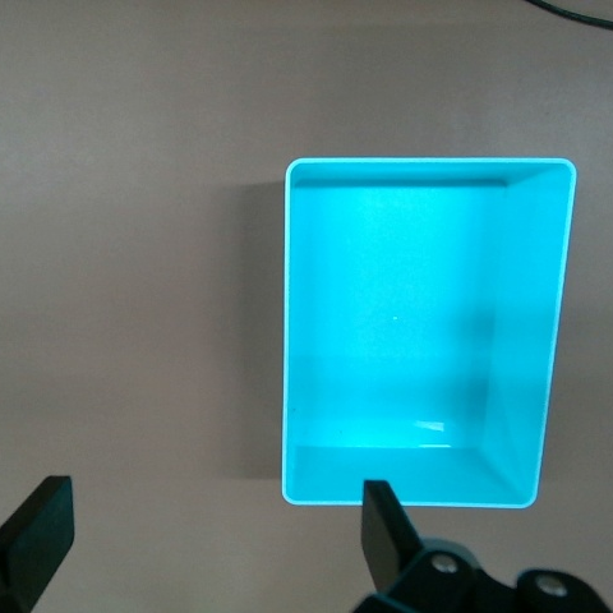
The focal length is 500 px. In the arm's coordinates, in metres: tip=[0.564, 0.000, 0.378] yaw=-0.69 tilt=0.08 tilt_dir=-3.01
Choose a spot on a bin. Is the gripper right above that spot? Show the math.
Bin: at (519, 344)
Going straight down, the gripper lands at: (258, 310)
Gap right in the picture ≈ 0.235 m
Gap up in the picture ≈ -0.021 m
Picture right, in the arm's axes = (cos(yaw), sin(yaw)) = (cos(-0.69), sin(-0.69)) = (0.771, -0.637)
Picture up, in the arm's axes = (-sin(yaw), cos(yaw)) = (0.637, 0.771)
Move = gap right × picture right + gap up × picture up = 0.235 × (0.771, -0.637) + (-0.021) × (0.637, 0.771) = (0.168, -0.166) m
New position = tip + move = (0.564, 0.000) + (0.168, -0.166) = (0.732, -0.166) m
Length of the move = √(0.168² + (-0.166)²) = 0.236 m
Lined up (within 0.02 m)? 0.236 ≥ 0.02, so no
